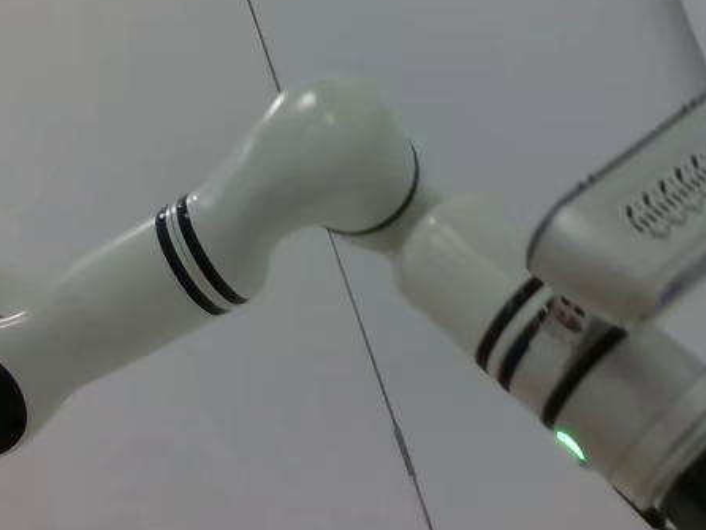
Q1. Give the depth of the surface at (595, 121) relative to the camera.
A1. approx. 89.7 cm

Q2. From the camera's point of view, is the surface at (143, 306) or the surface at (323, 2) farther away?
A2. the surface at (323, 2)

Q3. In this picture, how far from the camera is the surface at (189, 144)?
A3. approx. 87.3 cm

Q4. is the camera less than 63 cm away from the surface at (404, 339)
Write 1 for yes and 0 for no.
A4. 0

